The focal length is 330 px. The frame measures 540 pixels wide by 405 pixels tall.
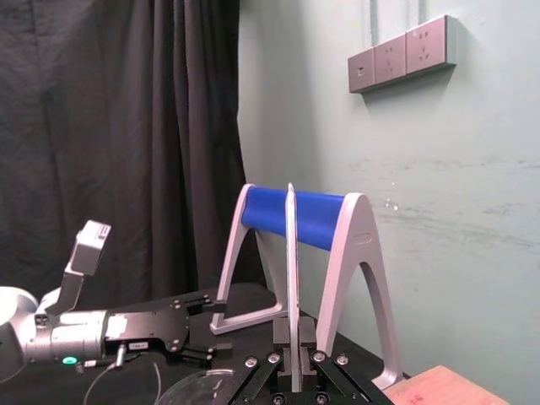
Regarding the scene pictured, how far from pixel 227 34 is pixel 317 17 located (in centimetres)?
32.1

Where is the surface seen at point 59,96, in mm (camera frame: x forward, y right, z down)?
(1120, -728, -379)

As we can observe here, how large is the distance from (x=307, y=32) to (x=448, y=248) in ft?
2.476

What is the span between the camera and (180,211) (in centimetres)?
110.9

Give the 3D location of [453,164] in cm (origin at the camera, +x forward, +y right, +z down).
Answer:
(65.7, 35.9, -8.7)

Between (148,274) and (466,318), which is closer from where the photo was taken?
(466,318)

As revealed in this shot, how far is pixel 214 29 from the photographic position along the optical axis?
1.063m

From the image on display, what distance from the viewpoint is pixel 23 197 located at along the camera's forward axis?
3.713ft

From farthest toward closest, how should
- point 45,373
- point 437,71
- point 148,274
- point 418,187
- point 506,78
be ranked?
point 148,274
point 418,187
point 437,71
point 506,78
point 45,373

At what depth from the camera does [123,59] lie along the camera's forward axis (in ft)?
3.744

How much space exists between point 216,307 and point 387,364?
249mm

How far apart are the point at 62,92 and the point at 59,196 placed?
1.165 feet

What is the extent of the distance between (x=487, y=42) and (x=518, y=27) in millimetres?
48

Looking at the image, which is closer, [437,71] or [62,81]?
[437,71]

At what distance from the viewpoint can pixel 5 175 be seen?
43.92 inches

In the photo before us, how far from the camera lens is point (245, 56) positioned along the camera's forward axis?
1384 millimetres

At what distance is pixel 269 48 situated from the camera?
3.985 feet

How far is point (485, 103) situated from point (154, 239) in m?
0.970

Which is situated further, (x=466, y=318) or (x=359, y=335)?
(x=359, y=335)

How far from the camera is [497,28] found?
568 millimetres

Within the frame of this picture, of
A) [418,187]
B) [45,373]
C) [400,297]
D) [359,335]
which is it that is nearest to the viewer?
[45,373]

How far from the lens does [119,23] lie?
113.4 cm

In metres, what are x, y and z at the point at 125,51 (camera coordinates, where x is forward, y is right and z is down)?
(1.139, -0.512, -0.543)
